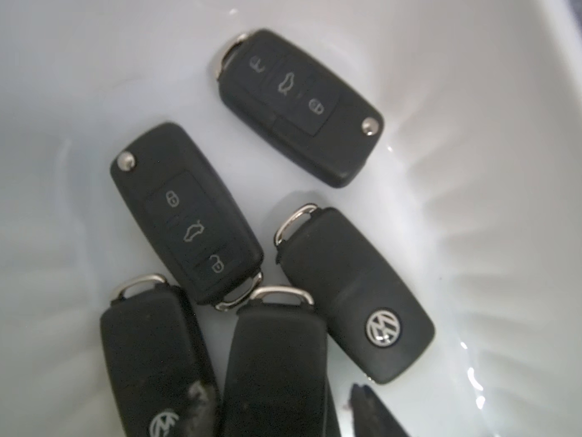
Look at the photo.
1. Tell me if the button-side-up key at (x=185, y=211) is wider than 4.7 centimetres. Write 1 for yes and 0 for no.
0
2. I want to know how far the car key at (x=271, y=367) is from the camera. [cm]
roughly 9.1 centimetres
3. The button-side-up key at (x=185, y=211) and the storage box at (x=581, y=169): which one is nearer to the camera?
the storage box
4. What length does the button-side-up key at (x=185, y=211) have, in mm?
roughly 63 millimetres
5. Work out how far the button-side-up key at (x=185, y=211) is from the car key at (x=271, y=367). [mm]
roughly 58 millimetres
